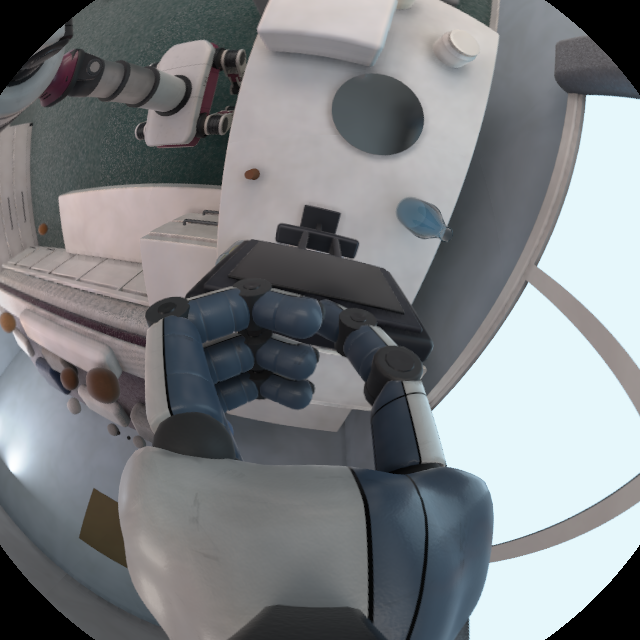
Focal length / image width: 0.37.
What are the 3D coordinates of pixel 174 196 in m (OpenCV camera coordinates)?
(-0.843, -0.715, 1.054)

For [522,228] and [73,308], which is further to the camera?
[73,308]

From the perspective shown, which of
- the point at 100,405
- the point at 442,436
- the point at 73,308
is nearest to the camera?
the point at 442,436

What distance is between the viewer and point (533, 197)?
57.1 cm

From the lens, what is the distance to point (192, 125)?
610mm

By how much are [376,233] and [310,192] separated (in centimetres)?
23.4

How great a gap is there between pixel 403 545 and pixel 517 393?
82.3 cm

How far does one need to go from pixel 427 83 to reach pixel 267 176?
0.563 meters

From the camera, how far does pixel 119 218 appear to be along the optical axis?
1085mm

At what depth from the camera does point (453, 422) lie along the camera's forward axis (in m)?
0.801

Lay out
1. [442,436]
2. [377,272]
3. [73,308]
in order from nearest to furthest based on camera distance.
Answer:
[377,272], [442,436], [73,308]

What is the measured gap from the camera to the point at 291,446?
2138 mm

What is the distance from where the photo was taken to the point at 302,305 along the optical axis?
3.25 inches

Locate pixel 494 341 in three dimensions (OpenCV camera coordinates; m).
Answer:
(0.632, 0.078, 0.690)

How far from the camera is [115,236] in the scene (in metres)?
1.158

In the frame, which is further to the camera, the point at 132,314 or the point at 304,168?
the point at 132,314

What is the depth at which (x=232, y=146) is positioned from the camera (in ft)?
1.693

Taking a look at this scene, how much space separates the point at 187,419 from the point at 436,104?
2.699 ft

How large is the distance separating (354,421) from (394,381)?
93.45 inches

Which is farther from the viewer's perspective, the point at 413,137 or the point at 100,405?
the point at 100,405

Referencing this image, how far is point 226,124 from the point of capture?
2.275 ft

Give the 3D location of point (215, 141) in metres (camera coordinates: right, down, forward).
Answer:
(-0.641, -1.095, 1.055)

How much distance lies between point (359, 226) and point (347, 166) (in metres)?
0.186
